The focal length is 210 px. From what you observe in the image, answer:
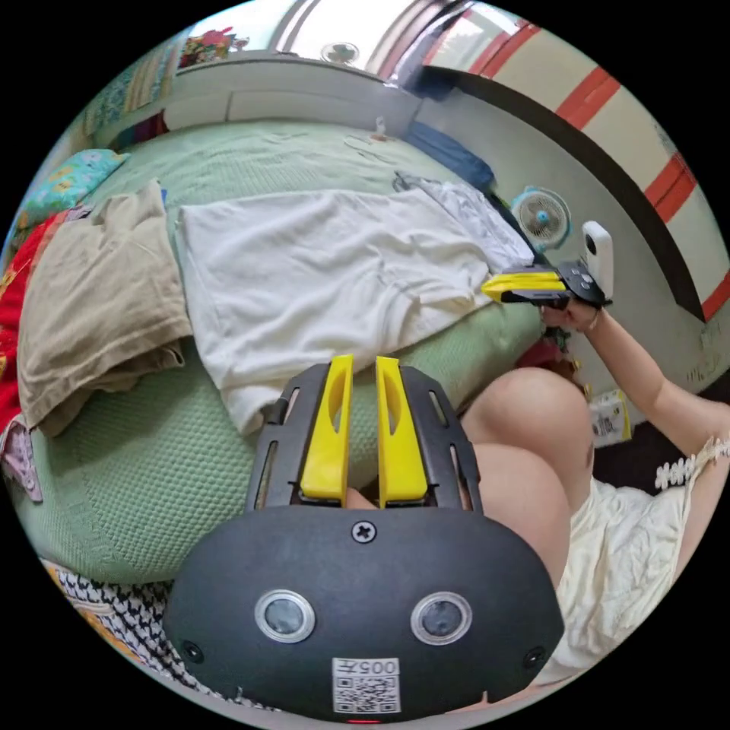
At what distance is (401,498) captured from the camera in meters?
0.063

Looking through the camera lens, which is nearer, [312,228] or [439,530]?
[439,530]

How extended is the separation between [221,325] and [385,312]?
21.3cm

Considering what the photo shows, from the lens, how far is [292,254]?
0.266 metres

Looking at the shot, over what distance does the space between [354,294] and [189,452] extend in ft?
0.914

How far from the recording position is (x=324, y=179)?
15.61 inches

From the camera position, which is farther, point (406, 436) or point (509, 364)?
point (509, 364)

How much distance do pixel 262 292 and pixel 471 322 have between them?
1.158ft

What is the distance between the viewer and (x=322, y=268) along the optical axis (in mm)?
280

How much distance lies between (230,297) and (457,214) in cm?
55.4

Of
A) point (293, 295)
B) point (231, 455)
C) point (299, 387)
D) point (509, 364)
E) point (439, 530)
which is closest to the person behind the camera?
point (439, 530)

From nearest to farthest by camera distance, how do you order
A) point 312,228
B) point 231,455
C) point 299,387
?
point 299,387 < point 231,455 < point 312,228

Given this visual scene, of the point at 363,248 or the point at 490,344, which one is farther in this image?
the point at 490,344

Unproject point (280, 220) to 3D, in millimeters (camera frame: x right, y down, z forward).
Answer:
(-142, -242, 279)

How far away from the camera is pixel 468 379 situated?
345 mm

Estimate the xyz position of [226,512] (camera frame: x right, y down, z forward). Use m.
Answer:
(-0.146, 0.146, 0.160)

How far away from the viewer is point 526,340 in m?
0.500

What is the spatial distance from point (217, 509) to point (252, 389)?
0.135 m

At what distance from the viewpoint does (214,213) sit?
0.220 metres

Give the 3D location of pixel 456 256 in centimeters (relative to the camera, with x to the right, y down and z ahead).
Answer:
(19.3, -24.9, 40.9)

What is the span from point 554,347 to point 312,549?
1.629 metres

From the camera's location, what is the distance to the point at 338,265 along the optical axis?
0.962 feet

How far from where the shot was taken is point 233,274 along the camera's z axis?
22.1 cm
